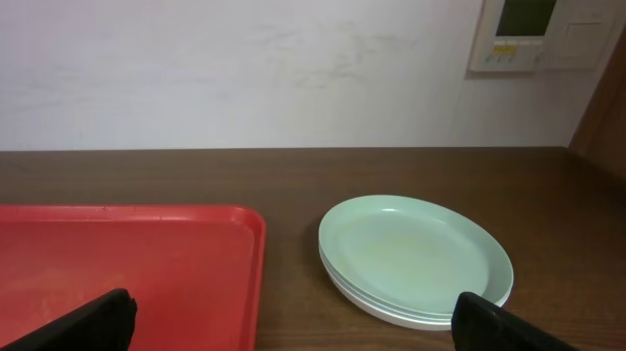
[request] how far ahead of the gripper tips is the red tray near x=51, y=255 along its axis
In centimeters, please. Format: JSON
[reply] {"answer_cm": 22.4}
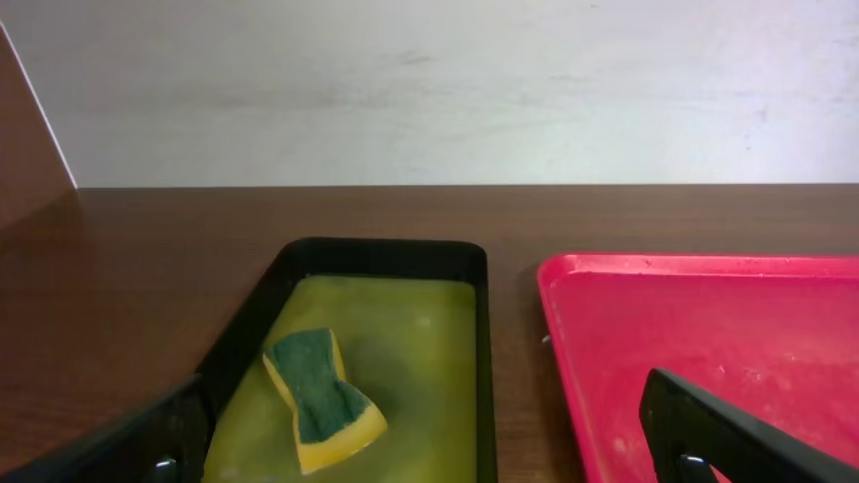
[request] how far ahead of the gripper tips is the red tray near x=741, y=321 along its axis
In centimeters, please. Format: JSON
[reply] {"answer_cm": 22.5}
